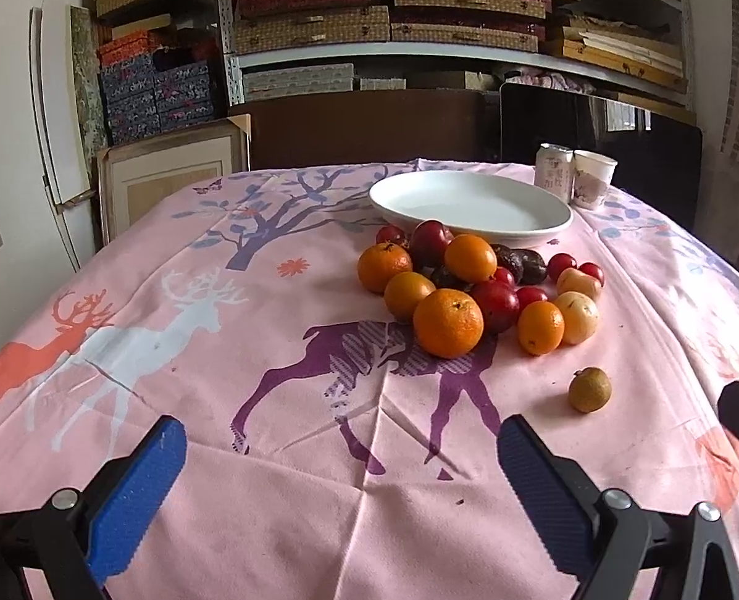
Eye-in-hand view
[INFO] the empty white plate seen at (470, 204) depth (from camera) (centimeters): 51.5
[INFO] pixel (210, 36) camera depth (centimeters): 116.4
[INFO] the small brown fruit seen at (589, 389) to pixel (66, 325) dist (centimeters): 43.2
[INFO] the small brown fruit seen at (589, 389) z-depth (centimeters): 19.7
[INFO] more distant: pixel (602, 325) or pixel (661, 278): pixel (661, 278)
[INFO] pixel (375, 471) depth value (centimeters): 17.9
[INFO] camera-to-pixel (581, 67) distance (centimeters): 107.1
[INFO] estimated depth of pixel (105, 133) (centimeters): 122.3
